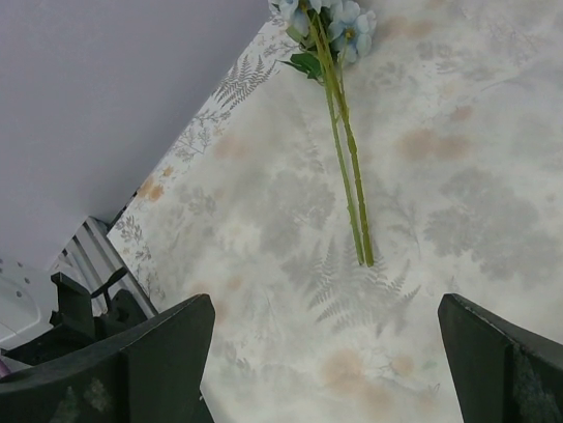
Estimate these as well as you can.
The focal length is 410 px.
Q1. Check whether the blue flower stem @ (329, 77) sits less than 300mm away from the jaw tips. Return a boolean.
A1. false

